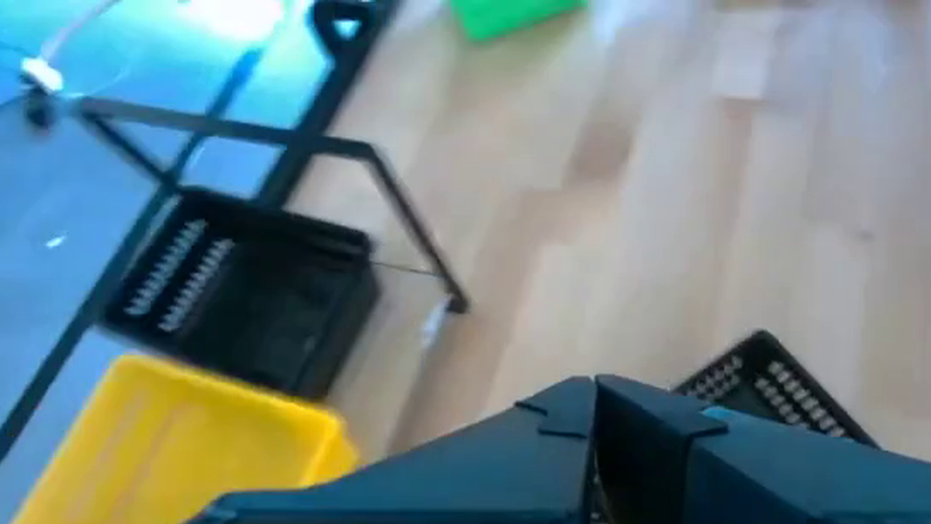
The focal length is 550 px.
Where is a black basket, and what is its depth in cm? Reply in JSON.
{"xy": [246, 297], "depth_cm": 39.0}
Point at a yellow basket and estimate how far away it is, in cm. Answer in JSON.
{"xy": [181, 436], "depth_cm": 33.2}
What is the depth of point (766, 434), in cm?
6.6
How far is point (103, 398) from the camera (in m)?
0.31
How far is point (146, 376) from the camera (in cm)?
31.7
